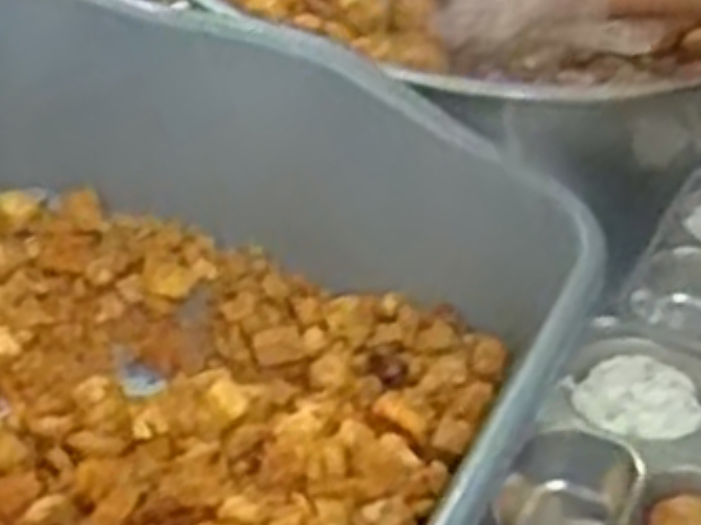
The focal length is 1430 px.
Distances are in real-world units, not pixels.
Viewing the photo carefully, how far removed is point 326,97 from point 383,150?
47 mm

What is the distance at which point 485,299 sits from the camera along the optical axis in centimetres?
90.7

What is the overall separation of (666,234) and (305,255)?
265 mm

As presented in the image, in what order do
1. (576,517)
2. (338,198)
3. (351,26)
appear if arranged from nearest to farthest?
(576,517) < (338,198) < (351,26)

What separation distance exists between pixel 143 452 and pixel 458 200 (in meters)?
0.245

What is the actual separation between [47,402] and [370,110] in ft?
0.844

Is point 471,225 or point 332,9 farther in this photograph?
point 332,9

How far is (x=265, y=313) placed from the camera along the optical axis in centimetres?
92.6

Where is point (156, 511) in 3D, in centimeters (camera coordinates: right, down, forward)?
(-9.7, 12.6, 73.8)

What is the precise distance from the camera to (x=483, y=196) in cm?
87.3

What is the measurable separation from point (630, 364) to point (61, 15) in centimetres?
41.6

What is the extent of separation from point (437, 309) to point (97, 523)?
0.288 m

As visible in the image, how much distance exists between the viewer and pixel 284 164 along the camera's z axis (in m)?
0.938

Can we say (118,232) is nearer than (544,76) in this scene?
Yes

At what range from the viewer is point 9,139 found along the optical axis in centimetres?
95.1

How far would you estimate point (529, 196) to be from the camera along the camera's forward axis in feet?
2.782

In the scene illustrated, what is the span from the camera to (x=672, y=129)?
1054mm

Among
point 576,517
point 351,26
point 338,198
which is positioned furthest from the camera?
point 351,26

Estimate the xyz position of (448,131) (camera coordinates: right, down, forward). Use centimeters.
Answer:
(5.9, -7.9, 86.5)

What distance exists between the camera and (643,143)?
104.1 cm

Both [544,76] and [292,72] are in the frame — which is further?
[544,76]

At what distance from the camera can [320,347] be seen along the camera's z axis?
35.33 inches

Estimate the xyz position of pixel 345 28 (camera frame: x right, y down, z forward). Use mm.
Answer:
(-3, -179, 1106)
